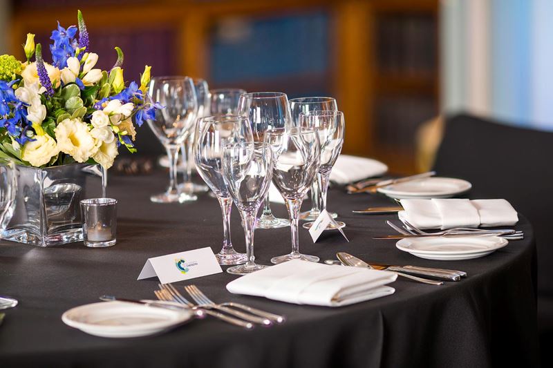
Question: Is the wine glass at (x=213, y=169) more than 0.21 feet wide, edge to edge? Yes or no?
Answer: Yes.

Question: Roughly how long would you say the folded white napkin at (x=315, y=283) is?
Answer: 0.7 feet.

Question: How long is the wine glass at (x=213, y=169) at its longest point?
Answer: 0.7 feet.

